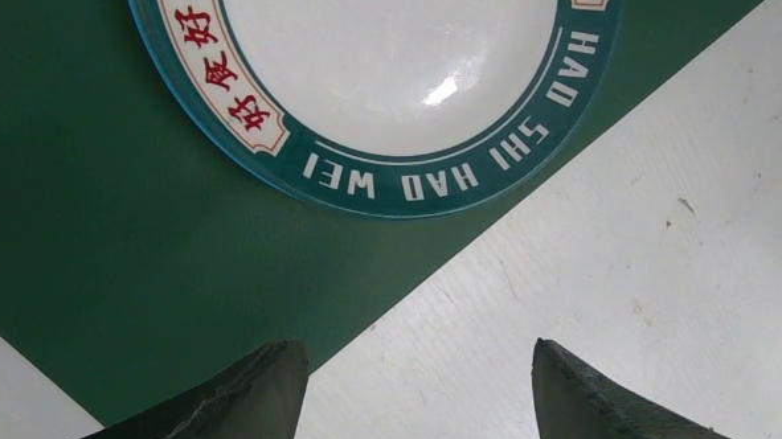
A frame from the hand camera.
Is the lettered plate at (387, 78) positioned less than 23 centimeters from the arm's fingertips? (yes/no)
Yes.
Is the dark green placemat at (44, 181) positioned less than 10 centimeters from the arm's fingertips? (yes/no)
No.
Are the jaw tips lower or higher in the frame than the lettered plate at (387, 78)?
Lower.
